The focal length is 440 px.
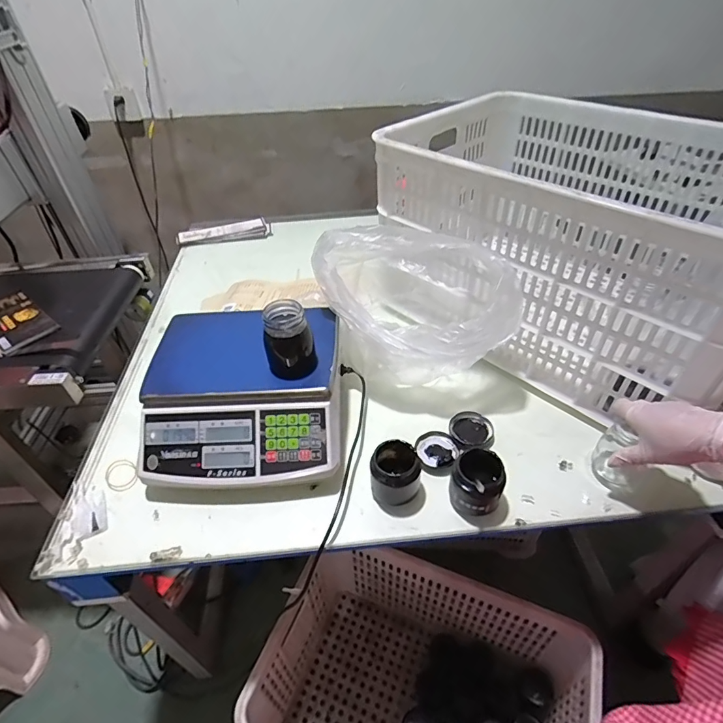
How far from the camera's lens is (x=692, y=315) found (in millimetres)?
513

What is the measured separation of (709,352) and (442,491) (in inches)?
14.30

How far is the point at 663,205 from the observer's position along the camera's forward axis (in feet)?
2.73

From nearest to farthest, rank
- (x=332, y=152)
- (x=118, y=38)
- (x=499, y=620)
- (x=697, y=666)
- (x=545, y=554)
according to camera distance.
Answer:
1. (x=697, y=666)
2. (x=499, y=620)
3. (x=545, y=554)
4. (x=118, y=38)
5. (x=332, y=152)

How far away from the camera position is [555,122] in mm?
902

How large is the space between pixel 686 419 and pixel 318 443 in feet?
1.43

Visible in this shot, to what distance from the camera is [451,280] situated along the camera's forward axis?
2.438ft

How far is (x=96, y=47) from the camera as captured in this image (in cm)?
141.3

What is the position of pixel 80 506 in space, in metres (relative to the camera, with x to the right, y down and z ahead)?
(-0.390, 0.201, 0.608)

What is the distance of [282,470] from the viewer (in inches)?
23.24

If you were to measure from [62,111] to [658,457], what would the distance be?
167.5 cm

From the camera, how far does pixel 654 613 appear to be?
37.16 inches

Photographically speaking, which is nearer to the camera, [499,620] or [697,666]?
[697,666]

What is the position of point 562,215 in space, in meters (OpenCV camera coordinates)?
(0.255, -0.185, 0.556)

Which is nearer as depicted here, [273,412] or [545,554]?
[273,412]

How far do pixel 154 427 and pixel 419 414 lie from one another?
0.39 meters

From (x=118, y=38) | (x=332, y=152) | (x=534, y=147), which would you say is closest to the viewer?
(x=534, y=147)

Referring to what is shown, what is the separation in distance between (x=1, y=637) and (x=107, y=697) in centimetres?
26.6

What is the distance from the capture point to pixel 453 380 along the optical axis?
2.506 feet

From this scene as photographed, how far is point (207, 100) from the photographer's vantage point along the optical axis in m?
1.90

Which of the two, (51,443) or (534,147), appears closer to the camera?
(534,147)

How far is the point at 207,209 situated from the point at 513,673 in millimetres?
1825

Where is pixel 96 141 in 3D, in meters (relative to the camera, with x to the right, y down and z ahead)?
(-0.973, -0.810, 1.611)
